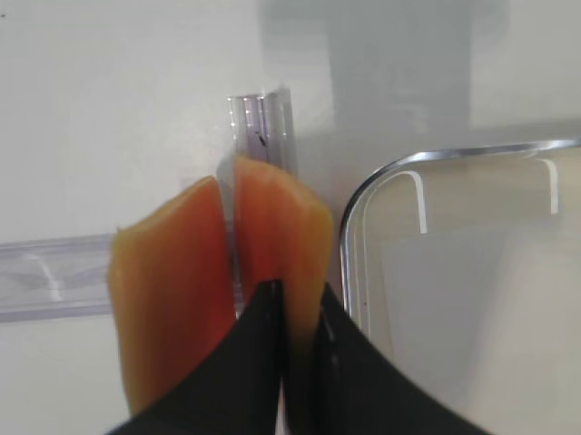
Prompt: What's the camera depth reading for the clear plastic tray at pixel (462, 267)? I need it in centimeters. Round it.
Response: 18 centimeters

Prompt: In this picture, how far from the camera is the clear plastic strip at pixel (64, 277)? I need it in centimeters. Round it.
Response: 19 centimeters

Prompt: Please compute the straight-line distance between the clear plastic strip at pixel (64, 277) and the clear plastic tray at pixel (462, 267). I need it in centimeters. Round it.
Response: 17 centimeters

